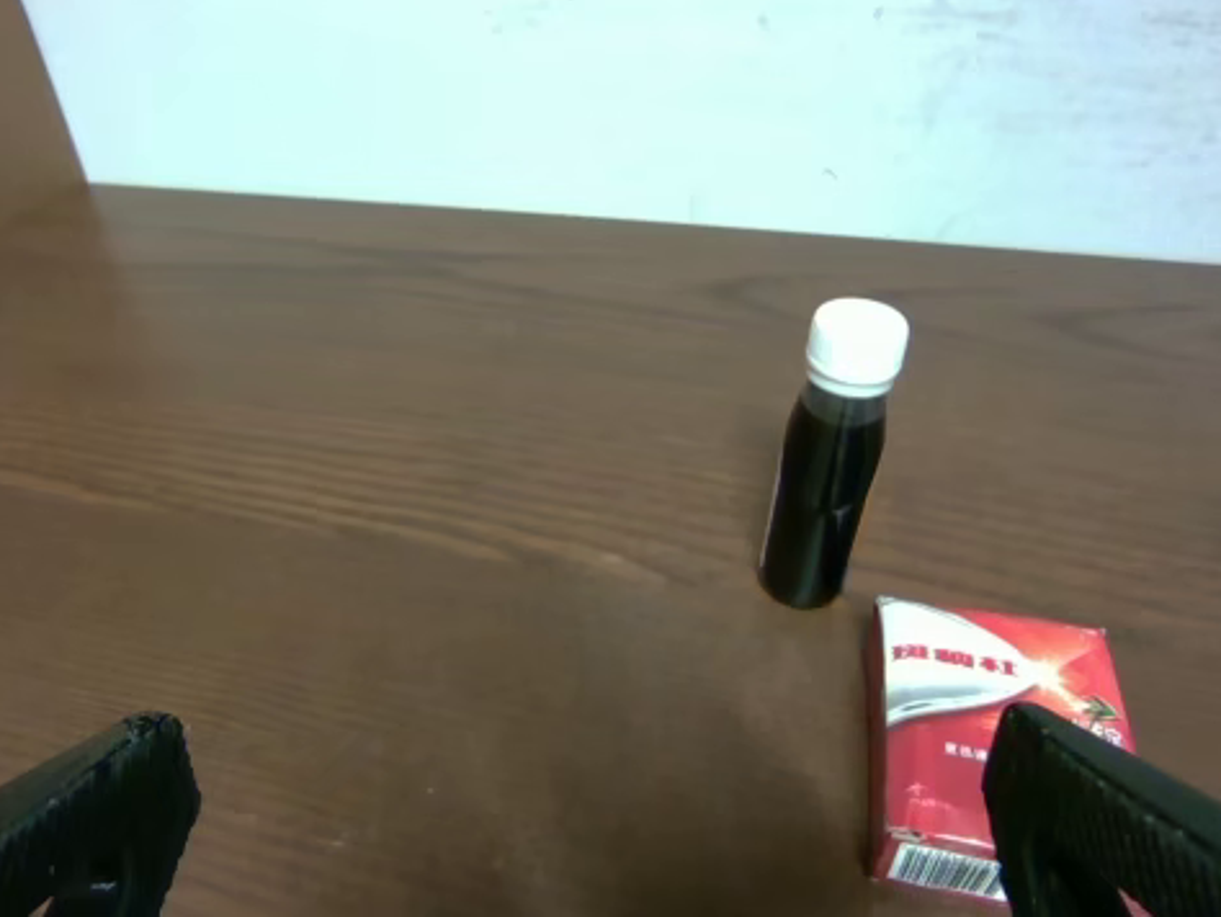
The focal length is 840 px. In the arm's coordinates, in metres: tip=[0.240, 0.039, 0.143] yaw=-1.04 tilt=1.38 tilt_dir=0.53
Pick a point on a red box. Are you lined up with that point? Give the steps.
Red box: at (962, 660)
Where the gripper would land if it went straight down: below the image
Error right in the image ≈ 0.122 m
Error up in the image ≈ 0.111 m
Image right, in the arm's axes = (cos(yaw), sin(yaw)) = (cos(-1.04), sin(-1.04)) = (0.506, -0.862)
Image up, in the arm's axes = (-sin(yaw), cos(yaw)) = (0.862, 0.506)
Move = error right · image right + error up · image up = 0.122 · (0.506, -0.862) + 0.111 · (0.862, 0.506) = (0.157, -0.049) m
New position = tip + move = (0.240, 0.039) + (0.157, -0.049) = (0.397, -0.010) m
Distance to move = √(0.157² + (-0.049)²) = 0.164 m
Lined up (within 0.02 m)? 0.164 ≥ 0.02, so no
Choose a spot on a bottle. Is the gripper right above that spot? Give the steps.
Bottle: at (859, 328)
Where the gripper would land if it went straight down: below the image
Error right in the image ≈ 0.088 m
Error up in the image ≈ 0.169 m
Image right, in the arm's axes = (cos(yaw), sin(yaw)) = (cos(-1.04), sin(-1.04)) = (0.506, -0.862)
Image up, in the arm's axes = (-sin(yaw), cos(yaw)) = (0.862, 0.506)
Move = error right · image right + error up · image up = 0.088 · (0.506, -0.862) + 0.169 · (0.862, 0.506) = (0.190, 0.010) m
New position = tip + move = (0.240, 0.039) + (0.190, 0.010) = (0.430, 0.049) m
Distance to move = √(0.190² + 0.010²) = 0.190 m
Lined up (within 0.02 m)? 0.190 ≥ 0.02, so no
